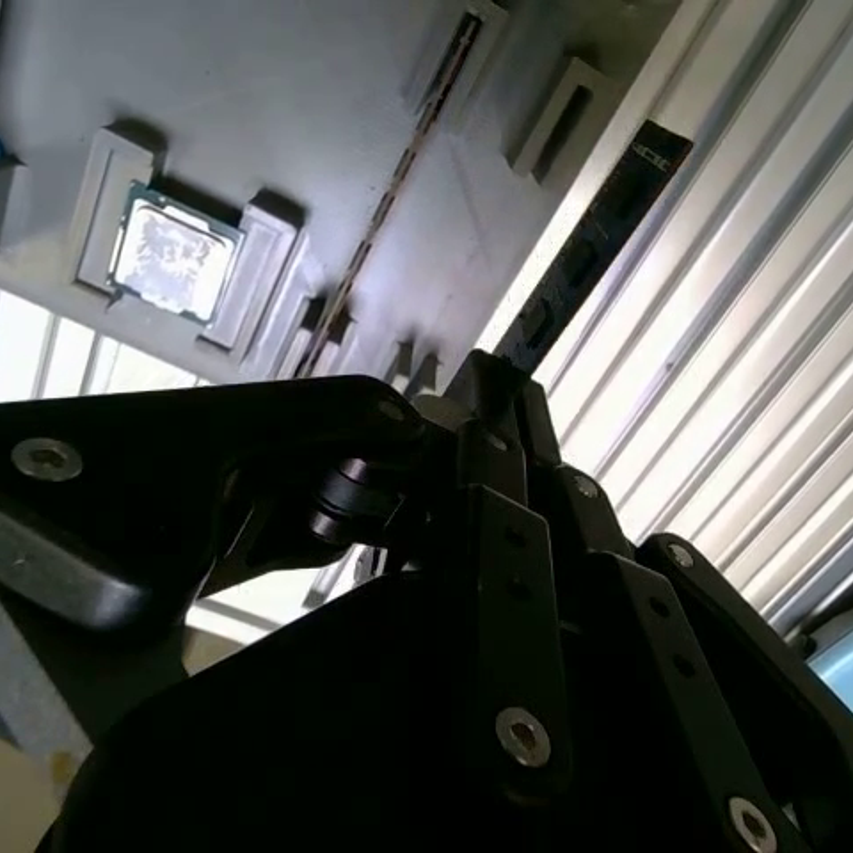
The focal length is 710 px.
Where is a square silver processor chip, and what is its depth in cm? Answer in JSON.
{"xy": [175, 256], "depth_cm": 22.7}
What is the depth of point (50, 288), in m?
0.243
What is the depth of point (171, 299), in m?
0.234
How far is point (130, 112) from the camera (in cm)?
21.5
